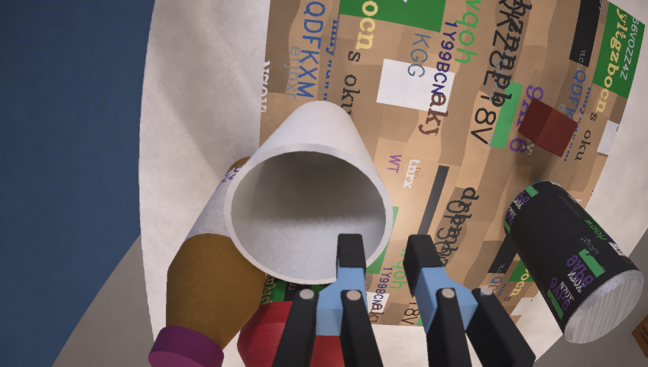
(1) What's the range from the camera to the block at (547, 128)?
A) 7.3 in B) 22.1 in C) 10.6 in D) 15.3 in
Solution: A
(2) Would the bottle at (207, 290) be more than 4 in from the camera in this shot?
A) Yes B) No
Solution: A
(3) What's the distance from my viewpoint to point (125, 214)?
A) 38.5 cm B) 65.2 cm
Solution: B
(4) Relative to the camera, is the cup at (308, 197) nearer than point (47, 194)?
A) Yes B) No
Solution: A
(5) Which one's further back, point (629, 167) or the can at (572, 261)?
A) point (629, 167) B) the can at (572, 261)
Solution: A
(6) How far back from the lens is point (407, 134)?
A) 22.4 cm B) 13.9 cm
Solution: A
